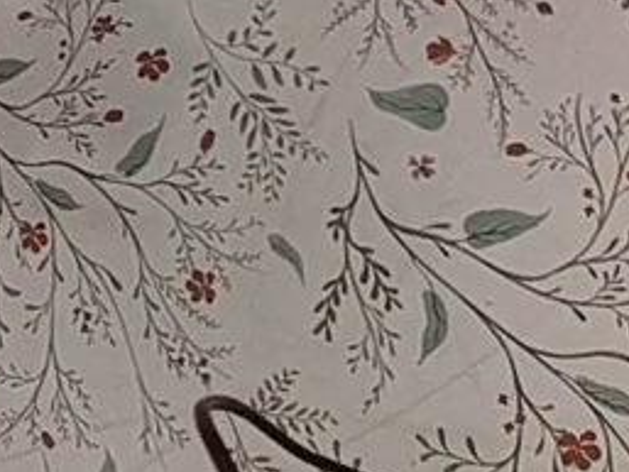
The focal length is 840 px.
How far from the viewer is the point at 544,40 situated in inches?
12.67

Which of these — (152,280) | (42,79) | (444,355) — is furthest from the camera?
(42,79)

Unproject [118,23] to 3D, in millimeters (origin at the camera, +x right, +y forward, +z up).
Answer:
(-93, 377, 99)

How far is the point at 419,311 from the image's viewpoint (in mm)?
317

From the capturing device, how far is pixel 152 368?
0.34 metres

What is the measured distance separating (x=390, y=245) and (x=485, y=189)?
0.04 meters

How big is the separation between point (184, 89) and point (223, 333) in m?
0.11

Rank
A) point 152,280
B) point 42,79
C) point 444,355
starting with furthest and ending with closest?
point 42,79 > point 152,280 > point 444,355

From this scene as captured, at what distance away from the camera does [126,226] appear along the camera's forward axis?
357mm

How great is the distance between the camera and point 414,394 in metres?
0.31

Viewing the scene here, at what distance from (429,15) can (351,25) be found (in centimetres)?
3.4

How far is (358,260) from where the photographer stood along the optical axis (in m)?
0.33

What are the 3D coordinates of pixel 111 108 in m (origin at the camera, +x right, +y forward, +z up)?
(-0.093, 0.370, 0.057)

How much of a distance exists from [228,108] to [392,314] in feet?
0.37

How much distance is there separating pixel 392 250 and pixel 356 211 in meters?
0.02

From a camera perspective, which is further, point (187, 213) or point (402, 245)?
point (187, 213)

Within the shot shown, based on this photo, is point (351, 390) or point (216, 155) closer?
point (351, 390)

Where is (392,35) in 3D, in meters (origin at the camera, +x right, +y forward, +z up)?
(0.033, 0.340, 0.083)

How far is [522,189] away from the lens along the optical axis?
31.5cm

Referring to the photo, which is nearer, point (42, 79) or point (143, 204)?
point (143, 204)

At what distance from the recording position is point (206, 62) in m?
0.36

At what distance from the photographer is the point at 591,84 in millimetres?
314

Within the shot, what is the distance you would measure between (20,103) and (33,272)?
0.08 metres
